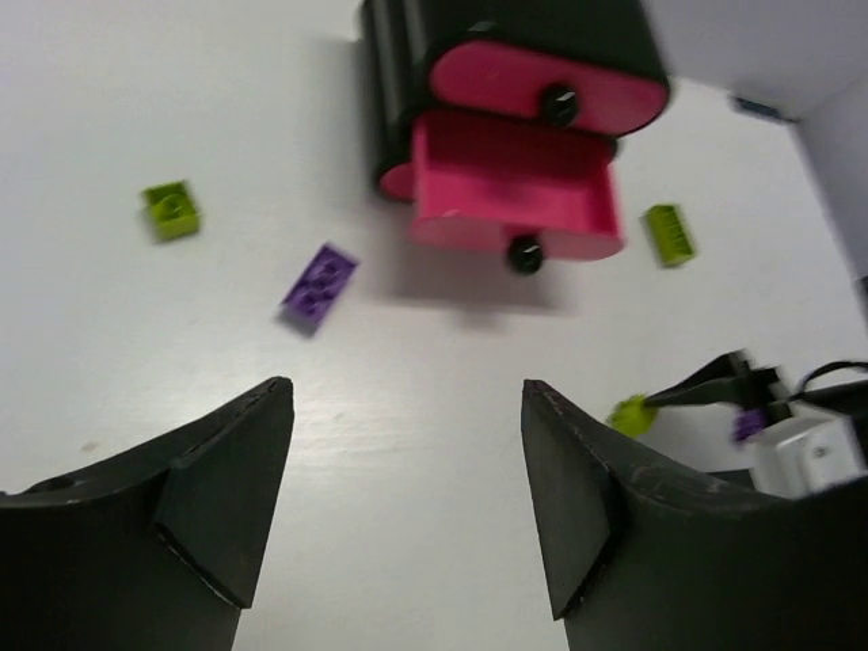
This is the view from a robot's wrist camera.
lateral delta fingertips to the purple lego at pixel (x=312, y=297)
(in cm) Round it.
left 8 centimetres
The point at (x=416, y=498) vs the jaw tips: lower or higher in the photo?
lower
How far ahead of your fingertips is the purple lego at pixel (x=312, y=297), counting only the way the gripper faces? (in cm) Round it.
19 centimetres
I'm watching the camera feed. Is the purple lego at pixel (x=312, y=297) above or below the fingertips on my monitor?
above
